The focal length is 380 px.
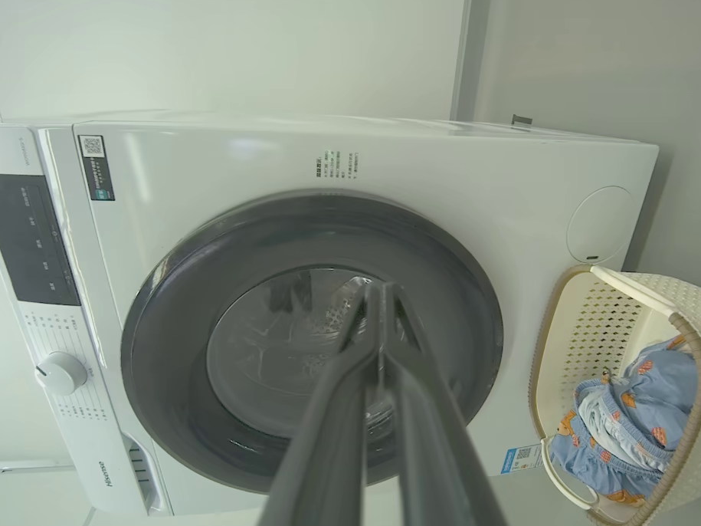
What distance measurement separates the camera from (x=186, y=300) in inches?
16.28

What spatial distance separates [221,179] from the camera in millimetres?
405

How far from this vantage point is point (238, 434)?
0.526m

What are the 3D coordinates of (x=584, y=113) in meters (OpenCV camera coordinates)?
(0.394, -0.254, 0.633)

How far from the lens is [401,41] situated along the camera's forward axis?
3.065 feet

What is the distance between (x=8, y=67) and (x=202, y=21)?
433 millimetres

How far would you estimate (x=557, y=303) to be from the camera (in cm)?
49.3

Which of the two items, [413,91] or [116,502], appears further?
[413,91]

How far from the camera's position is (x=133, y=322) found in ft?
1.358

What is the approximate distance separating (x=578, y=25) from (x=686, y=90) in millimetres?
274

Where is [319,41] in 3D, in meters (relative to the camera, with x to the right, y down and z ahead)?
(-0.071, -0.514, 0.911)

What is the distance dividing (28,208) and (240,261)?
222 mm

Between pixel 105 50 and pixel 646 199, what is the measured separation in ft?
3.537

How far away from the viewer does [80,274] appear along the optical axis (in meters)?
0.426

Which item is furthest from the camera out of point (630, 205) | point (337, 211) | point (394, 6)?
point (394, 6)

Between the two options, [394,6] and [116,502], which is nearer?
[116,502]

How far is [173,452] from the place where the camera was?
0.477 metres

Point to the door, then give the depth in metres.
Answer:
(168,308), 0.411 metres
